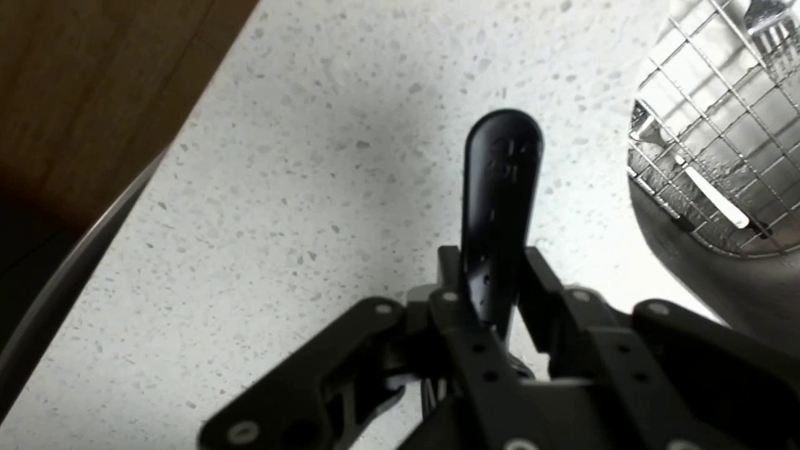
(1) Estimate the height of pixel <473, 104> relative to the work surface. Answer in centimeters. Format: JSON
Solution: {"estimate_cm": 0.0}
